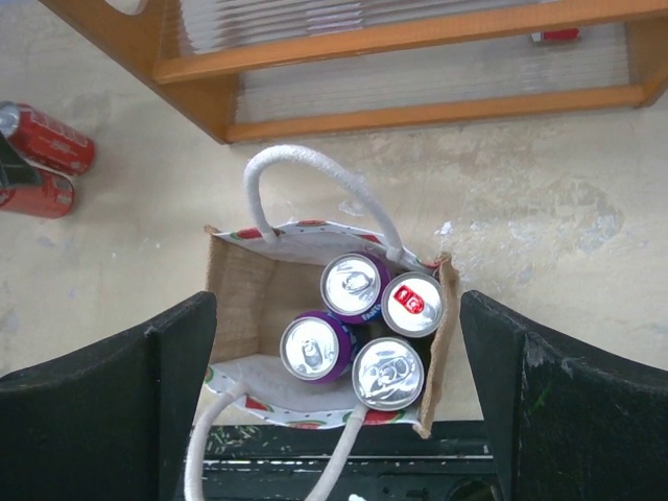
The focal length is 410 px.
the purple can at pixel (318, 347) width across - 0.06 meters.
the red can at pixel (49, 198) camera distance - 0.52 meters.
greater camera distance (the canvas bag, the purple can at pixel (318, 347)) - The canvas bag.
